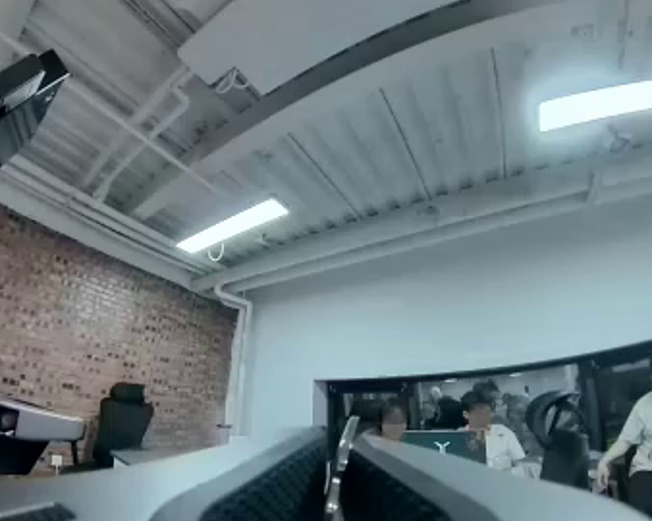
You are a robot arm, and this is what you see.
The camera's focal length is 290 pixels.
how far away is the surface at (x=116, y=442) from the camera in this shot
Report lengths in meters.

Approx. 1.663 m

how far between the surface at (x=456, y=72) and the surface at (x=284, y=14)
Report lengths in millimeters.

Approx. 1058 mm

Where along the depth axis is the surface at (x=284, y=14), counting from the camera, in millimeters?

Approx. 1029 mm

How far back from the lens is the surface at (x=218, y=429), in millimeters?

Approx. 1549 mm

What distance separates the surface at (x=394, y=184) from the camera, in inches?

Approx. 94.6 in

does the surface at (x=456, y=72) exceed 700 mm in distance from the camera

Yes

